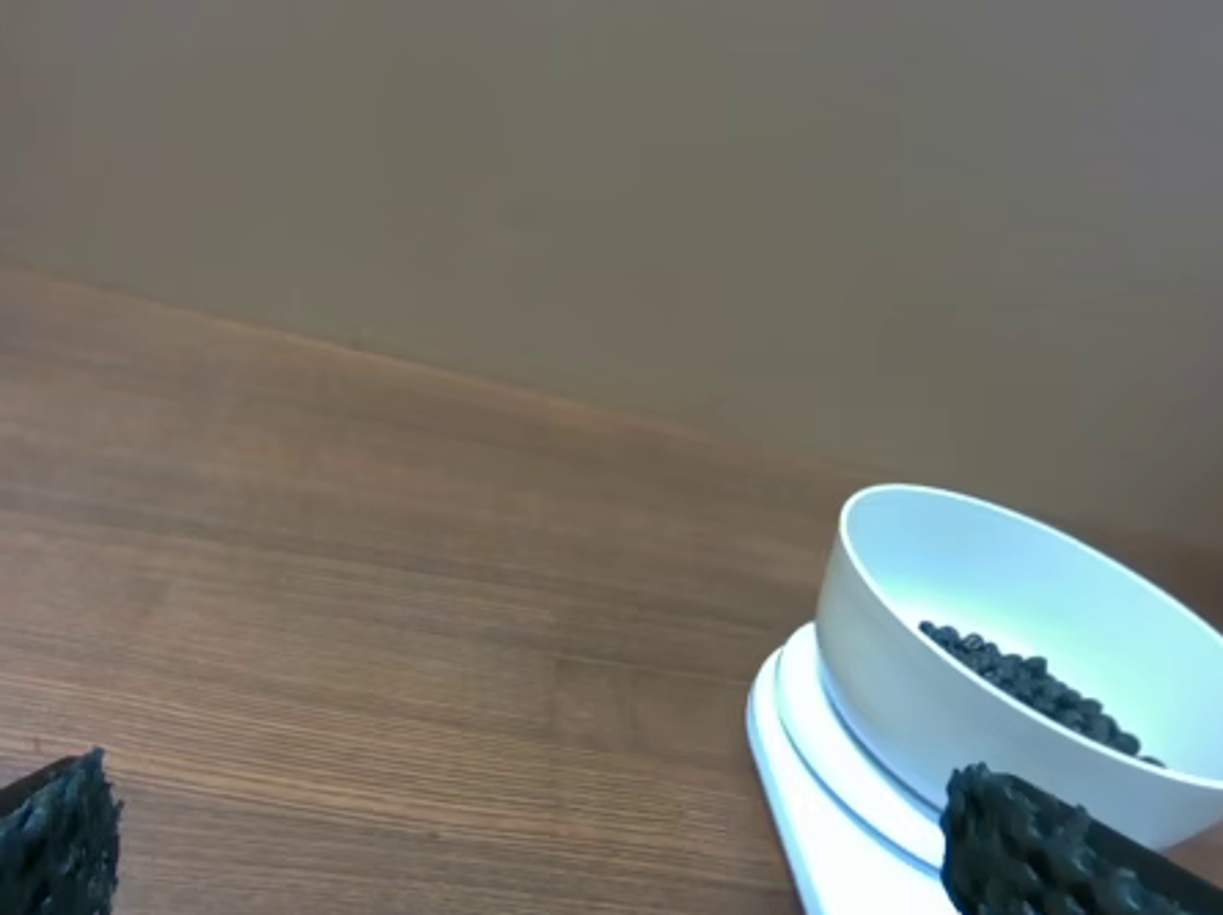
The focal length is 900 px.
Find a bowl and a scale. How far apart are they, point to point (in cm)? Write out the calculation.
Bowl: pixel (944, 561), depth ≈ 39.9 cm
Scale: pixel (864, 839), depth ≈ 30.9 cm
Offset in the image plane ≈ 11.2 cm
Depth offset = 39.9 - 30.9 = 9.0 cm
Total distance = √(offset in the image plane² + depth offset²) = √(11.2² + 9.0²) = 14.4 cm
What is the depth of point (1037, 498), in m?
0.69
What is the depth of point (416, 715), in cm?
33.2
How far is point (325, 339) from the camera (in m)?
0.60
